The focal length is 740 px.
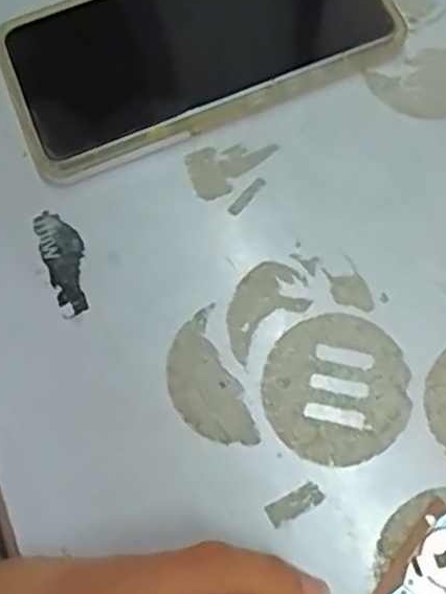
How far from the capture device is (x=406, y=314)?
282 millimetres

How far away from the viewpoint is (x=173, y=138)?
0.304 meters

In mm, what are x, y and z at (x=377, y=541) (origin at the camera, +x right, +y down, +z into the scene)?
(53, 83, 260)

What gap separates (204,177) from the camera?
0.305 metres

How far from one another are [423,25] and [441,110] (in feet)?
0.148

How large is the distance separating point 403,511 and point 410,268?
9.0 centimetres

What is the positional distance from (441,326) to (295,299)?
56 mm

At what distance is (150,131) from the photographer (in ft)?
0.979

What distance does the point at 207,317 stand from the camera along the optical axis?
28.7 centimetres

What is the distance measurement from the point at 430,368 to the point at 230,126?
5.03 inches

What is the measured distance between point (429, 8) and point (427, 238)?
11.4 centimetres

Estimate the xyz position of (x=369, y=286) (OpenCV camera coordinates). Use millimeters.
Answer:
(57, -4, 287)

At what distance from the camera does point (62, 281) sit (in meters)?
0.296

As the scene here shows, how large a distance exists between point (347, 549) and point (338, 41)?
20.1cm

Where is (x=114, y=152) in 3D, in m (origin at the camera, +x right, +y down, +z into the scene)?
(-0.044, -0.059, 0.300)

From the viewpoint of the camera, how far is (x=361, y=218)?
0.970ft

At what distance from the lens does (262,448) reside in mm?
271

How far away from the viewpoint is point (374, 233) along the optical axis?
293 millimetres
